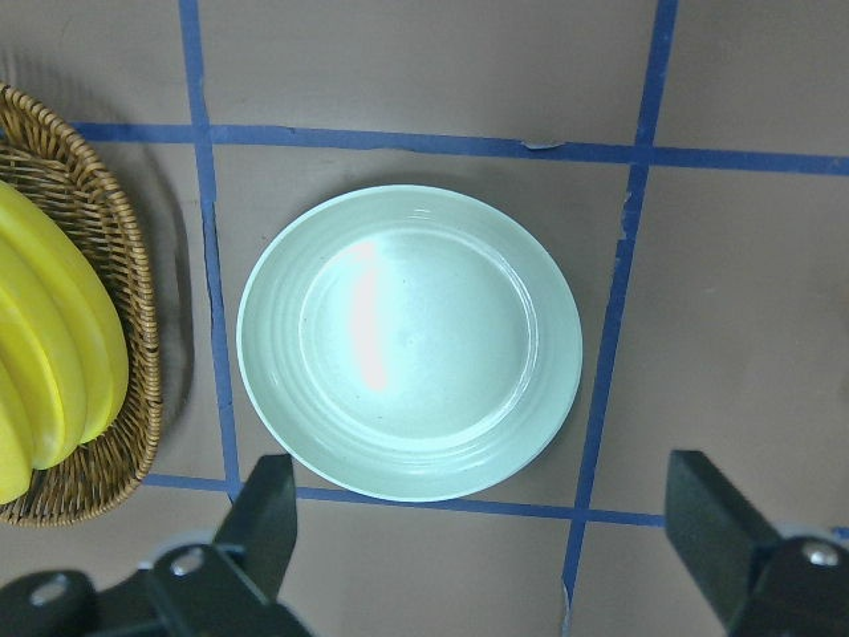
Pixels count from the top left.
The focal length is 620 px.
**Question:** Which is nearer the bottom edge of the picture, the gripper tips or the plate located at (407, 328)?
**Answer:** The gripper tips.

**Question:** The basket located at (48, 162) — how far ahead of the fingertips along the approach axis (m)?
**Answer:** Approx. 0.196 m.

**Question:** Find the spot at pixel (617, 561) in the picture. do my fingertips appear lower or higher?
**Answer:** Higher.

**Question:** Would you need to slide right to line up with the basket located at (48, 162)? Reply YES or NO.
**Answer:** NO.

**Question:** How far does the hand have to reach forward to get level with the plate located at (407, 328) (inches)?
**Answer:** Approx. 8.2 in.

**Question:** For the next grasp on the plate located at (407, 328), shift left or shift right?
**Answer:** Left.

